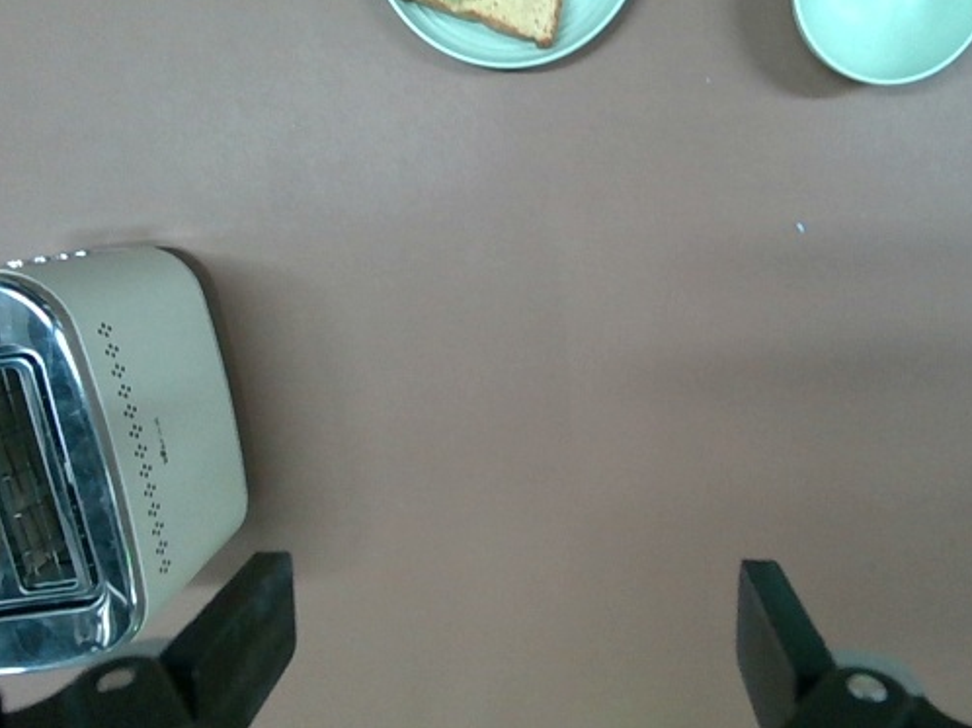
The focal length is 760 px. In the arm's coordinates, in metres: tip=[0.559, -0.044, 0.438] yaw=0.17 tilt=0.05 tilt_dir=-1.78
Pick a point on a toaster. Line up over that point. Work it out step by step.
Toaster: at (82, 399)
Where the gripper would land: (562, 317)
Error right in the picture ≈ -0.276 m
Error up in the picture ≈ -0.018 m
Picture right, in the arm's axes = (cos(yaw), sin(yaw)) = (cos(0.17), sin(0.17)) = (0.986, 0.169)
Picture up, in the arm's axes = (-sin(yaw), cos(yaw)) = (-0.169, 0.986)
Move = error right × picture right + error up × picture up = -0.276 × (0.986, 0.169) + (-0.018) × (-0.169, 0.986) = (-0.269, -0.064) m
Target = tip + move = (0.559, -0.044) + (-0.269, -0.064) = (0.290, -0.108) m
Distance to move = √((-0.269)² + (-0.064)²) = 0.277 m
Lined up before moving (within 0.02 m)? 0.277 ≥ 0.02, so no
